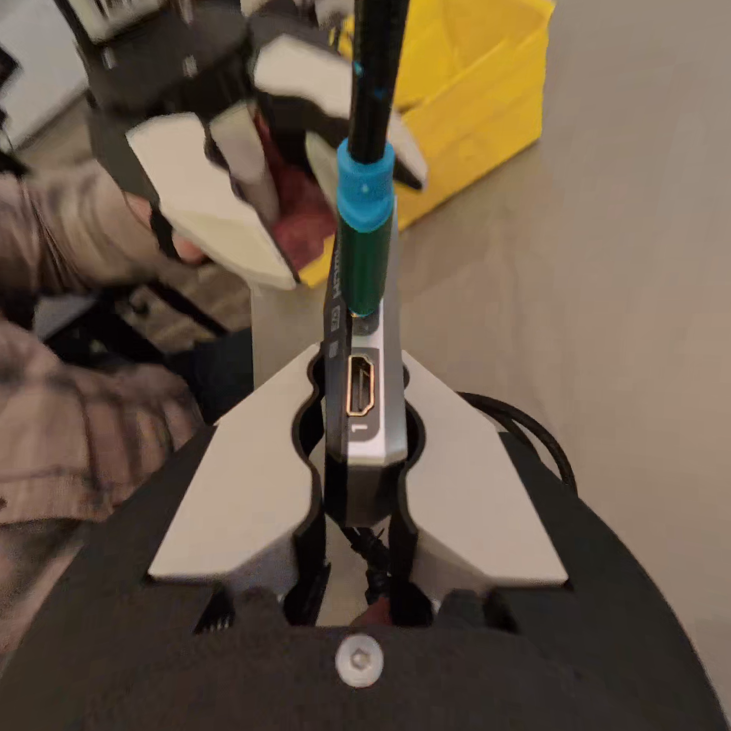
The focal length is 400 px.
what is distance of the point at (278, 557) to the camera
0.07 m.

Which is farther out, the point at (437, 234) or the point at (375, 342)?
The point at (437, 234).

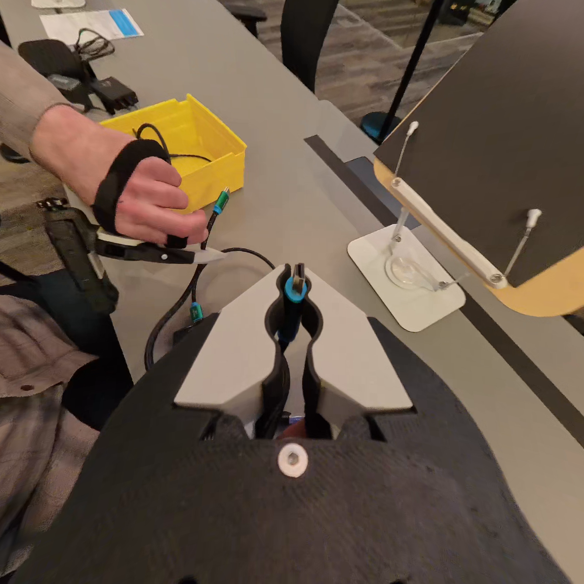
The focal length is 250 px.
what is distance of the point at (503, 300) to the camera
0.32 m.

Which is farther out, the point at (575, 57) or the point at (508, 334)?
The point at (508, 334).

